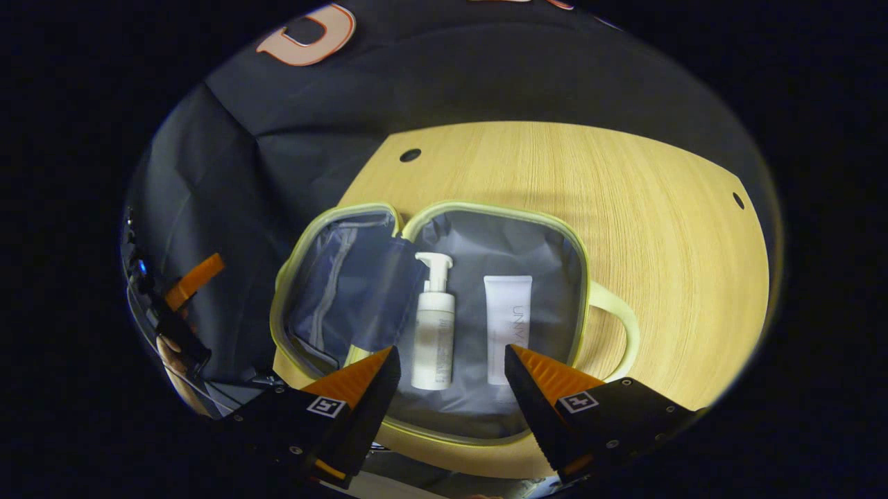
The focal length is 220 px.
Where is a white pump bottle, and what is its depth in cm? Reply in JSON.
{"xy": [434, 332], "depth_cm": 22.7}
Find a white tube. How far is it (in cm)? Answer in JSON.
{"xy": [506, 326], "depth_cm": 22.4}
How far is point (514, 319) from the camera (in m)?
0.225
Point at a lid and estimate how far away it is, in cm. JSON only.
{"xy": [347, 285], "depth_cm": 30.4}
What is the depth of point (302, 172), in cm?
64.3
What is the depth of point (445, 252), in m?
0.304
